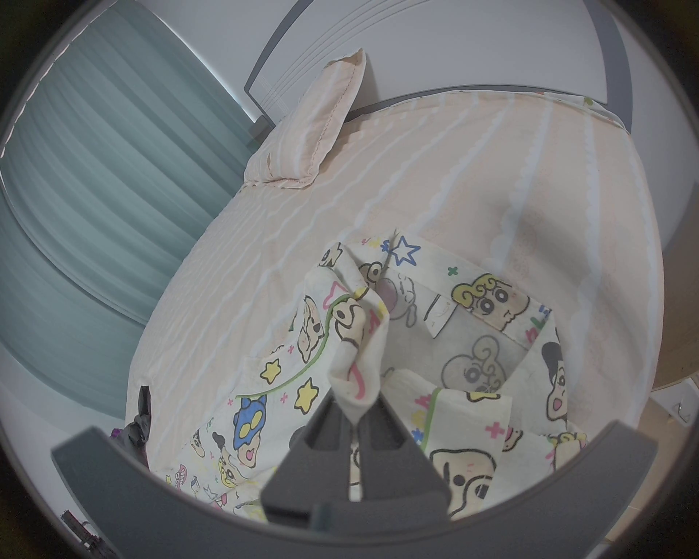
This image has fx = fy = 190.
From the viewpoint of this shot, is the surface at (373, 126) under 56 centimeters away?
Yes

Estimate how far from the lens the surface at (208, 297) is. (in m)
0.347

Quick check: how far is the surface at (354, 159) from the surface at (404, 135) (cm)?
10.7

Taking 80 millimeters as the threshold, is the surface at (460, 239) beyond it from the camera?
Yes

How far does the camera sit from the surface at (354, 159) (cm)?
32.9

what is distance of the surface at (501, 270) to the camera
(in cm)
11.5

